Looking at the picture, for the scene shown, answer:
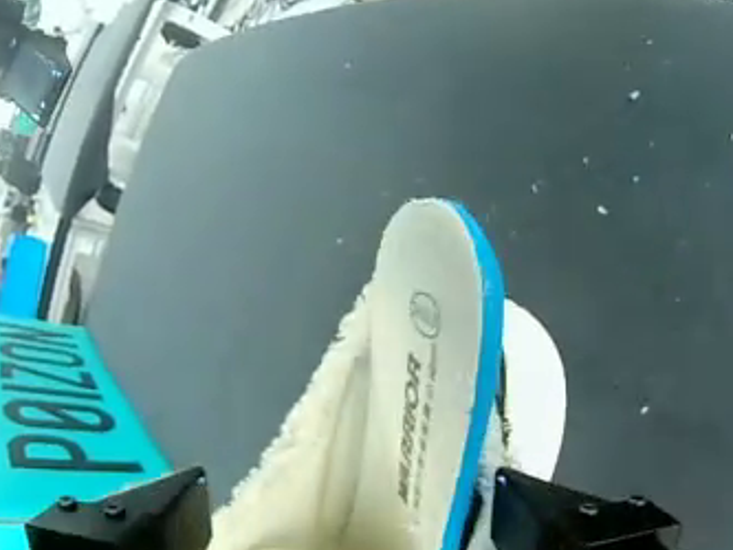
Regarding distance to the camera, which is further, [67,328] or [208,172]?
[67,328]

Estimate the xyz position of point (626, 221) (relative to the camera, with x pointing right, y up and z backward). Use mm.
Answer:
(93, 21, -148)

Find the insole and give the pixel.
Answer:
(421, 368)

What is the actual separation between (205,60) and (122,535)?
20.22 inches

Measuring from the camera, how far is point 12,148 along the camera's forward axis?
12.165 ft

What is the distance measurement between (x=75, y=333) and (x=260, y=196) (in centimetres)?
37.7

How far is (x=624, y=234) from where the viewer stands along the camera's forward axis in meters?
0.148

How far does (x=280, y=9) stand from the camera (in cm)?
183.0

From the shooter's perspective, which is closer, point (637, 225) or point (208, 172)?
point (637, 225)

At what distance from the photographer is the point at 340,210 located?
0.249 meters

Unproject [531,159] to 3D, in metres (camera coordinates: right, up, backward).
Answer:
(0.068, 0.048, -0.180)

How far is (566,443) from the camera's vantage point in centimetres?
14.4

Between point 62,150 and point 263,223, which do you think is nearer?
point 263,223

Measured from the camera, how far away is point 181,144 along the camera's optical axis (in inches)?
17.16

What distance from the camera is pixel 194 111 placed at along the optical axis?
17.22 inches

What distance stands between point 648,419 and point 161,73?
307.7 cm

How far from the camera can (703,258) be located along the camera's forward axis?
127 mm

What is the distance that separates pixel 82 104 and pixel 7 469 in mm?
1321
